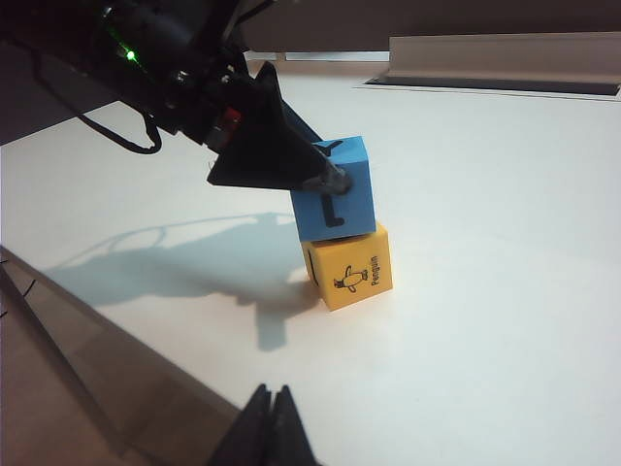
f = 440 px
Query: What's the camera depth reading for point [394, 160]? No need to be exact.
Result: 50 cm.
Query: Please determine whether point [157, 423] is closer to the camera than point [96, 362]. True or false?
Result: True.
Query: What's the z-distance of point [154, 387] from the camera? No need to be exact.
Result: 122 cm.
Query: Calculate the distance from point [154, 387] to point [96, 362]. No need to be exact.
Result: 25 cm.
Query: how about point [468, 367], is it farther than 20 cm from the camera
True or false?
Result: True.
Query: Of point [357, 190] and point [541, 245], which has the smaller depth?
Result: Point [357, 190].
